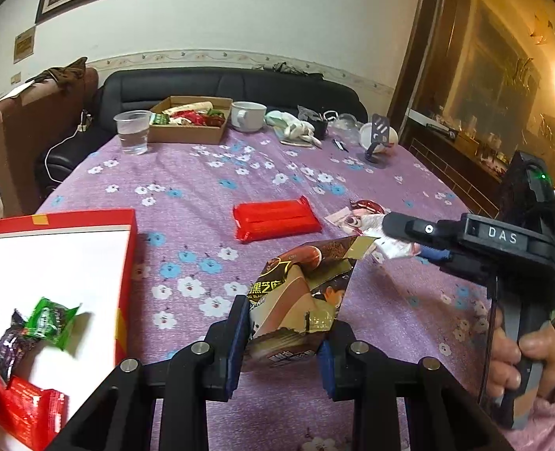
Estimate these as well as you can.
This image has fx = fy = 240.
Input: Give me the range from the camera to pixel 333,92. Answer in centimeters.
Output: The camera is 147.5 centimeters from pixel 333,92.
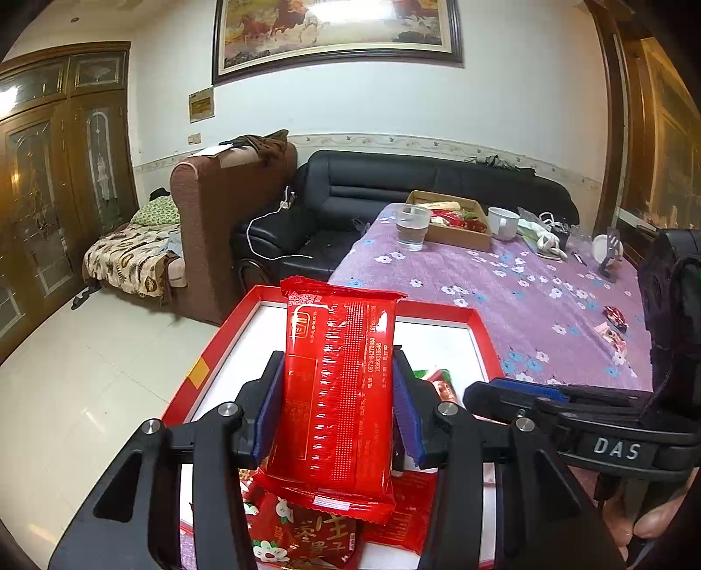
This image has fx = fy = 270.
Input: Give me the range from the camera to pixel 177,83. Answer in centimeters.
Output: The camera is 164.6 centimeters from pixel 177,83.
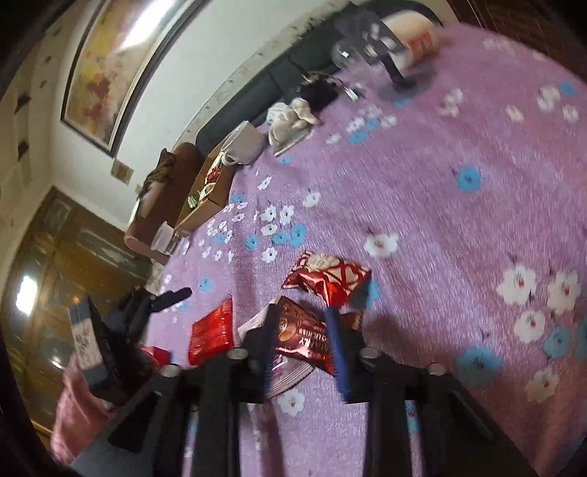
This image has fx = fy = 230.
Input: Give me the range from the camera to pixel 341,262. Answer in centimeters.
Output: The camera is 16.0 centimeters from pixel 341,262.
